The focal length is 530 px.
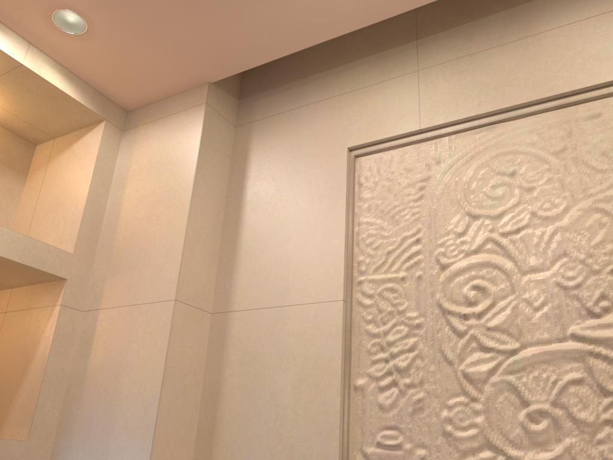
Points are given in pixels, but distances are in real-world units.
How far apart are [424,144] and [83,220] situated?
1.05m

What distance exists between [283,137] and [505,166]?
0.68m

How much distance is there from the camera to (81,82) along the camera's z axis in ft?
5.65

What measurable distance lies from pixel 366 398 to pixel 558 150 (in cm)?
72

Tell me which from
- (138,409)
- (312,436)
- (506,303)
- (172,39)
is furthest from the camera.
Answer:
(172,39)

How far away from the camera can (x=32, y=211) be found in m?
1.81

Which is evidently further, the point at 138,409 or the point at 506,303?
the point at 138,409

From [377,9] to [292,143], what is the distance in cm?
45

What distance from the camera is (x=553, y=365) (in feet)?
3.51

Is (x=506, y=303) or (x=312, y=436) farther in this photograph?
(x=312, y=436)

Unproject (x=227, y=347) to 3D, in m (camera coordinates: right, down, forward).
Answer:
(-0.22, 0.32, 1.46)

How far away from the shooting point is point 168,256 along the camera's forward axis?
4.90 feet

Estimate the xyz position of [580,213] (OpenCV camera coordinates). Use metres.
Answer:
(0.59, -0.04, 1.15)

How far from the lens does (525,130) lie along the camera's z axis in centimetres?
128

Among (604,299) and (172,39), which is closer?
(604,299)

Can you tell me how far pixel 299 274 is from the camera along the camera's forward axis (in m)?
1.43

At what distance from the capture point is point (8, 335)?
161cm

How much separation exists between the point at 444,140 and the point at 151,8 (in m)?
0.86

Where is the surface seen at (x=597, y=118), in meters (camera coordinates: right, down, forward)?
(0.66, -0.25, 1.20)

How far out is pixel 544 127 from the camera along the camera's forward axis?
1260mm

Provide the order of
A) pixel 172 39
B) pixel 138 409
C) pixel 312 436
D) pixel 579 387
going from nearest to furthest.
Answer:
pixel 579 387 → pixel 312 436 → pixel 138 409 → pixel 172 39

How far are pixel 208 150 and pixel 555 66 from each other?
98cm

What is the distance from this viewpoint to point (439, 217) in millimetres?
1313
